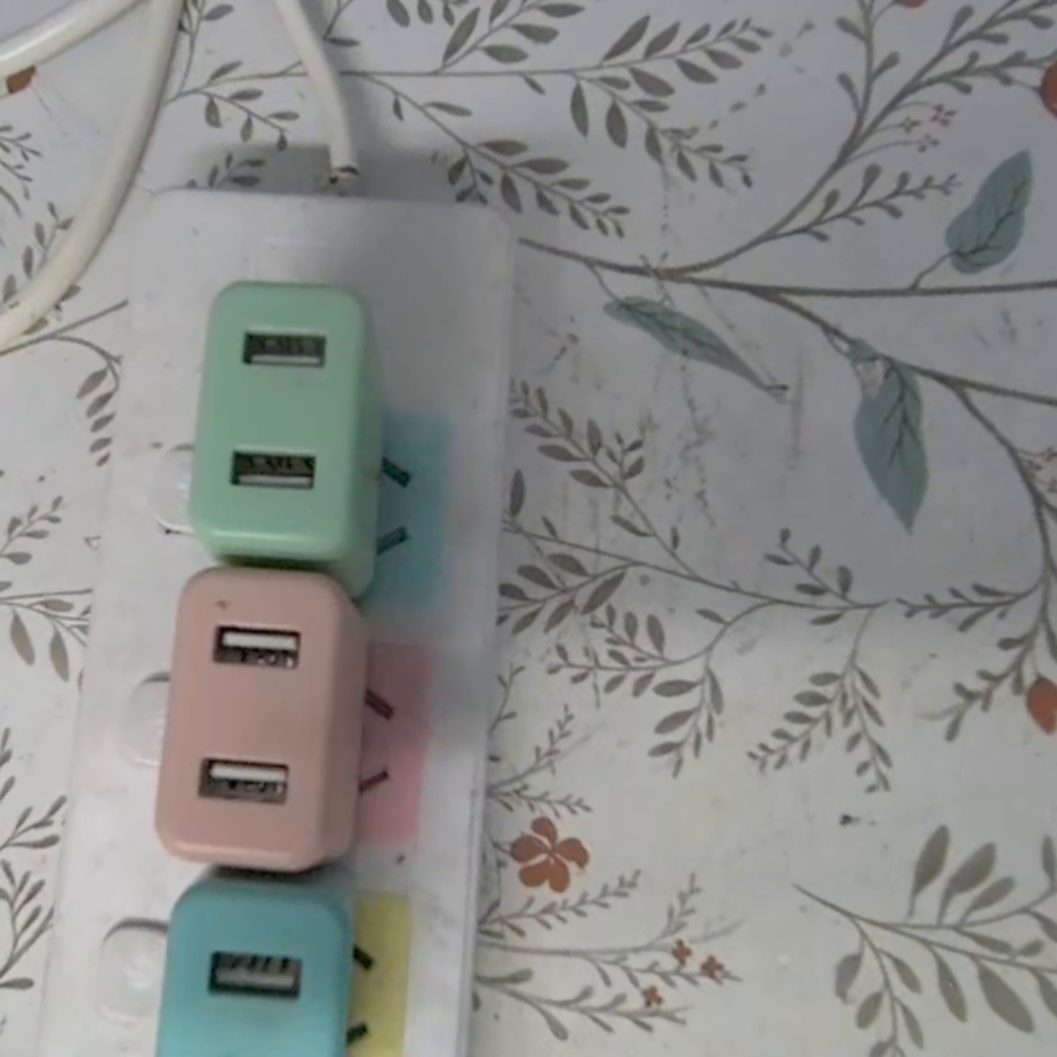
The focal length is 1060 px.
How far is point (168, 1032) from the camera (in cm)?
14.5
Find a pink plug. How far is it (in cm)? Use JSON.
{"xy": [256, 722], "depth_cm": 15.1}
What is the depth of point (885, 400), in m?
0.23
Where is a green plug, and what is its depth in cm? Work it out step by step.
Location: (283, 419)
Edges: (283, 567), (305, 284)
Apparent span = √((305 − 283)² + (567 − 284)²) = 284 px
True span ≈ 4.1 cm
Distance from the camera = focal length × true span ÷ apparent span = 1060 × 4.1 ÷ 284 = 15.3 cm
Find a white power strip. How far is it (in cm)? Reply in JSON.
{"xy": [115, 690], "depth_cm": 20.0}
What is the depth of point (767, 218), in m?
0.24
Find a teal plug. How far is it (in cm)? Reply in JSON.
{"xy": [248, 1046], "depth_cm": 14.5}
